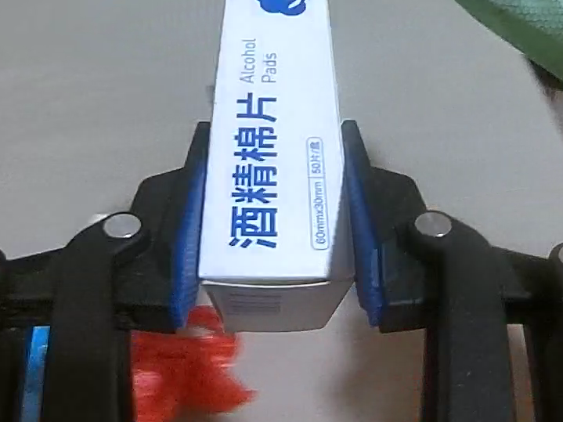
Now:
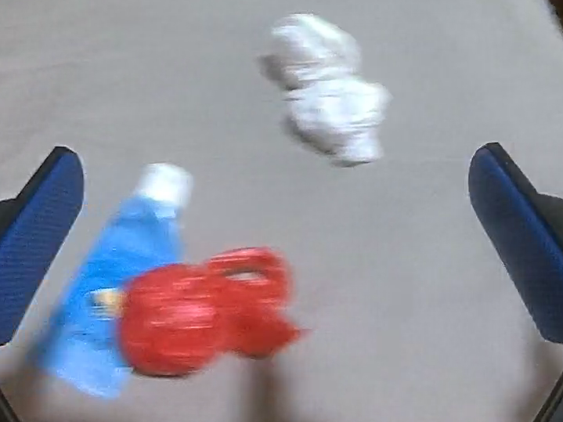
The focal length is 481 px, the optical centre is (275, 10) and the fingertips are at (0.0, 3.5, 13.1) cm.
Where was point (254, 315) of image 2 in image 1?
[205, 379]
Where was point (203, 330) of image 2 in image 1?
[151, 397]
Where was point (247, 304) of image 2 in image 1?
[199, 362]
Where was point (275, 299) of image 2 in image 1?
[225, 357]
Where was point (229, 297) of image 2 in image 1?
[178, 363]
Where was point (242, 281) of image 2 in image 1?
[194, 337]
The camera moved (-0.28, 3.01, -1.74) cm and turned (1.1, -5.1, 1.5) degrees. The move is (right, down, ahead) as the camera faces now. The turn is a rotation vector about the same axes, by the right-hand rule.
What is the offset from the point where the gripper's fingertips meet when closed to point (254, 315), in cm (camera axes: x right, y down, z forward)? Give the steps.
Match in image 1: (205, 379)
Lens distortion: too large to triangulate
Depth ≈ 18.0 cm
Right of the camera ≈ -0.9 cm
Down from the camera ≈ 13.3 cm
Offset = (right, down, depth) - fingertips = (-0.9, 13.3, 18.0) - (0.0, 3.5, 13.1) = (-0.9, 9.8, 4.9) cm
Between the fingers? no
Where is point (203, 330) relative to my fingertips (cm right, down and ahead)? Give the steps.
Match in image 1: (151, 397)
Lens distortion: too large to triangulate
Depth ≈ 16.5 cm
Right of the camera ≈ -3.0 cm
Down from the camera ≈ 13.2 cm
Offset = (right, down, depth) - fingertips = (-3.0, 13.2, 16.5) - (0.0, 3.5, 13.1) = (-3.0, 9.7, 3.4) cm
Between the fingers? no
